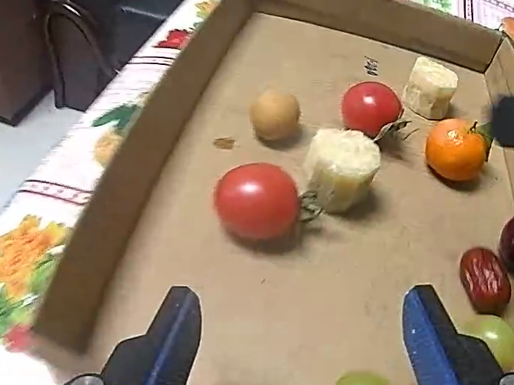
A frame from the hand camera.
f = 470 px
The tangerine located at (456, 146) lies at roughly 24 cm from the camera.
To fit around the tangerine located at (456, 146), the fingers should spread 3 cm.
